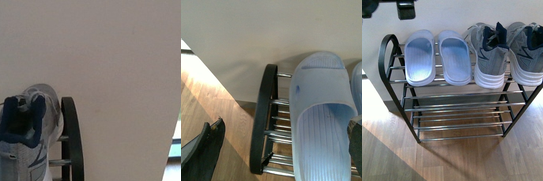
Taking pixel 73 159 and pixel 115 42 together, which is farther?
pixel 115 42

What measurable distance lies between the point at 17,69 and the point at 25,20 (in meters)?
0.094

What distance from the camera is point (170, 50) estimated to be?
0.624 m

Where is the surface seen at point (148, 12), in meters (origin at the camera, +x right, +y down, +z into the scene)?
(0.101, -0.138, 0.581)

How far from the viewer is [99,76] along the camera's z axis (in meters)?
0.618

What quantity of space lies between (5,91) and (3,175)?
23.0 centimetres

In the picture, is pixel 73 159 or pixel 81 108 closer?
pixel 73 159

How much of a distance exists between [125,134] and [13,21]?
1.107 feet

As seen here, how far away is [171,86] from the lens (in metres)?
0.663

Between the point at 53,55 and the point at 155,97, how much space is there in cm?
23.5

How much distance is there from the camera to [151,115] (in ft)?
2.262

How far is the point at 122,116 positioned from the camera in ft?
2.201

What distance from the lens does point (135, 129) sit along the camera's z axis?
697 mm

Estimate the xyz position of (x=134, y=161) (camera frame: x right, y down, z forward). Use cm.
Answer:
(10.3, 16.8, 74.6)

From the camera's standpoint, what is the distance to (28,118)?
434 millimetres

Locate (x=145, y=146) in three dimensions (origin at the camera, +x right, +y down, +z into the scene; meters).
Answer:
(0.125, 0.129, 0.729)

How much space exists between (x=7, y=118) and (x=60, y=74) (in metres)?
0.204

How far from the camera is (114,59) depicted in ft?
2.001

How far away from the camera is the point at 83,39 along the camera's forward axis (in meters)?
0.579

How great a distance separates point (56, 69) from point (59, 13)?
0.104 m
